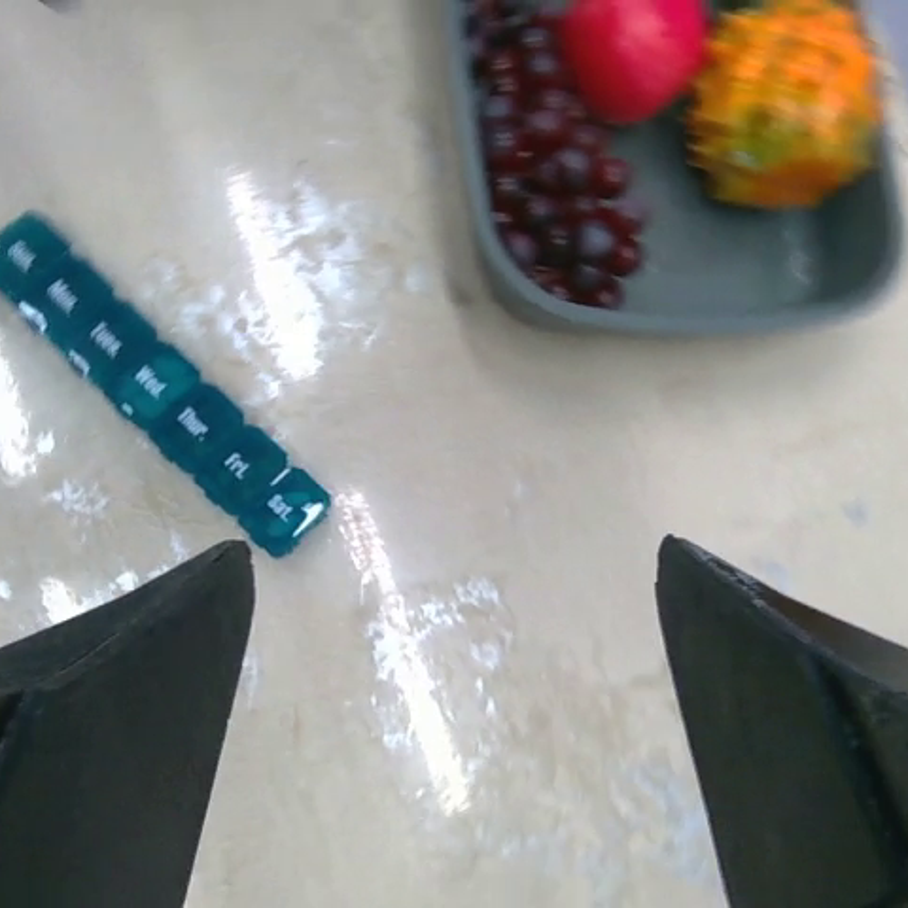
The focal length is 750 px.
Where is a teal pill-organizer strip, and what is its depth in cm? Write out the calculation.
Location: (59, 294)
Opposite edges: (121, 411), (178, 353)
Apparent span = √((178 − 121)² + (411 − 353)²) = 81 px
Physical span ≈ 3.8 cm
Distance = focal length × physical span ÷ apparent span = 750 × 3.8 ÷ 81 = 35.2 cm
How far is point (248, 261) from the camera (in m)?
0.394
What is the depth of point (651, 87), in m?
0.398
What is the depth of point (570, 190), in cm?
37.5
